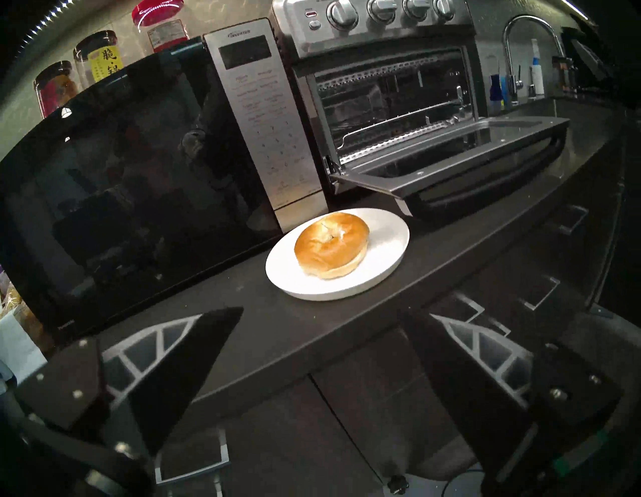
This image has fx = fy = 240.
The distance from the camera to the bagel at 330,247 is 26.4 centimeters.
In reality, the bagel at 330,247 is 9.3 centimeters wide.
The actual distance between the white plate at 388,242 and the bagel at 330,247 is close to 8.1 centimeters.
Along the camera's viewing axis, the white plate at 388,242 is 29.9 centimeters out.
